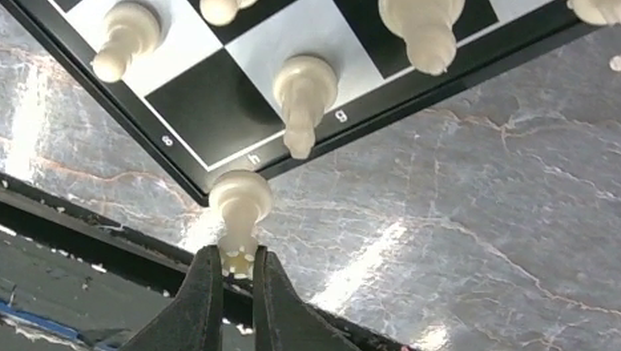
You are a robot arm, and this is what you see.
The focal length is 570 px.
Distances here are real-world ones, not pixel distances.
distance between pixel (333, 214) and pixel (446, 150) - 2 in
lens-to-pixel (446, 150) distance - 8 in
pixel (588, 111) camera range - 7 in
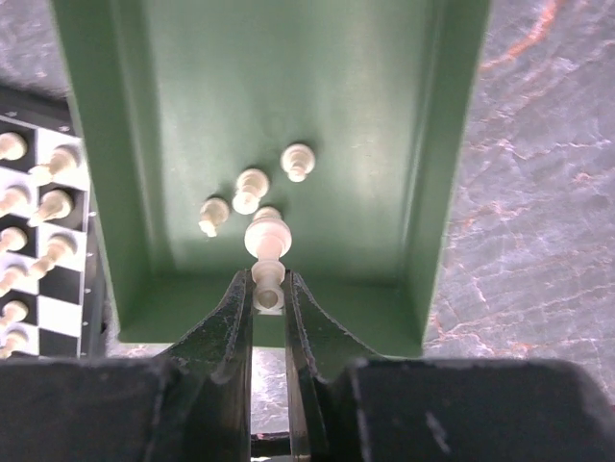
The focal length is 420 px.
distance between pixel (295, 303) and pixel (99, 210) - 6 in
lens-to-pixel (130, 96) distance - 9 in
pixel (402, 27) camera range - 9 in
